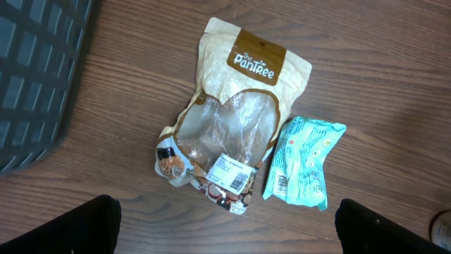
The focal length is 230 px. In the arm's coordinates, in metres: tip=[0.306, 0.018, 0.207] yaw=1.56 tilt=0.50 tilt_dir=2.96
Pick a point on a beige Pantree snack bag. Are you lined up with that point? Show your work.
Beige Pantree snack bag: pixel (213, 148)
Spot straight below the gripper: (210, 161)
Offset right in the image ≈ 0.004 m
Offset up in the image ≈ 0.015 m
Image right, in the arm's axes = (cos(yaw), sin(yaw)) = (cos(1.56), sin(1.56)) = (0.011, 1.000)
Image up, in the arm's axes = (-sin(yaw), cos(yaw)) = (-1.000, 0.011)
Move = offset right × image right + offset up × image up = 0.004 × (0.011, 1.000) + 0.015 × (-1.000, 0.011) = (-0.015, 0.004) m
Target = tip + move = (0.306, 0.018) + (-0.015, 0.004) = (0.291, 0.022) m
Length of the move = √((-0.015)² + 0.004²) = 0.016 m
Lined up (within 0.02 m)? 0.016 < 0.02, so yes
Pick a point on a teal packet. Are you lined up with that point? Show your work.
Teal packet: pixel (311, 136)
Spot straight below the gripper: (210, 161)
Offset right in the image ≈ 0.125 m
Offset up in the image ≈ 0.031 m
Image right, in the arm's axes = (cos(yaw), sin(yaw)) = (cos(1.56), sin(1.56)) = (0.011, 1.000)
Image up, in the arm's axes = (-sin(yaw), cos(yaw)) = (-1.000, 0.011)
Move = offset right × image right + offset up × image up = 0.125 × (0.011, 1.000) + 0.031 × (-1.000, 0.011) = (-0.030, 0.125) m
Target = tip + move = (0.306, 0.018) + (-0.030, 0.125) = (0.276, 0.143) m
Length of the move = √((-0.030)² + 0.125²) = 0.129 m
Lined up (within 0.02 m)? 0.129 ≥ 0.02, so no
